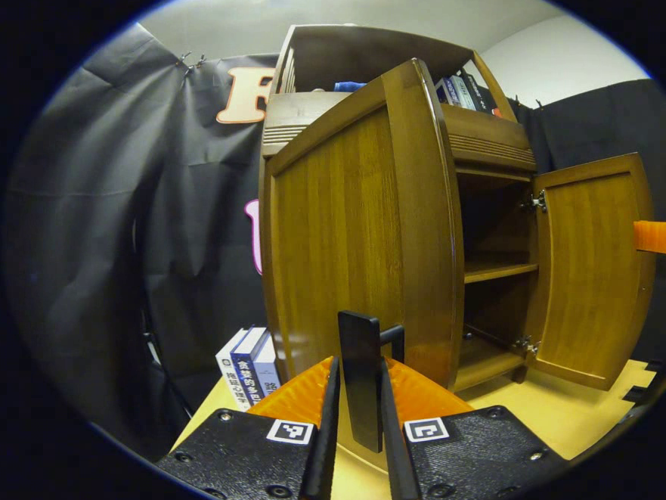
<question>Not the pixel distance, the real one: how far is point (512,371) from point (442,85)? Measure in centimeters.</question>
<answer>~94.9 cm.</answer>
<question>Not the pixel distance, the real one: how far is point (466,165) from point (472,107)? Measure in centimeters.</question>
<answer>~32.0 cm.</answer>
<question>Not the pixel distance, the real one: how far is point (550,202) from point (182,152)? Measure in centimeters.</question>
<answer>~97.8 cm.</answer>
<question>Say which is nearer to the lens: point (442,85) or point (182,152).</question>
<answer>Point (442,85).</answer>
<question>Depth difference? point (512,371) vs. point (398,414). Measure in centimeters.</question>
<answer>~36.9 cm.</answer>
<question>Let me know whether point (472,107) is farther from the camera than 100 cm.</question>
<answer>No.</answer>
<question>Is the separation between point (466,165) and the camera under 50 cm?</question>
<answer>Yes.</answer>
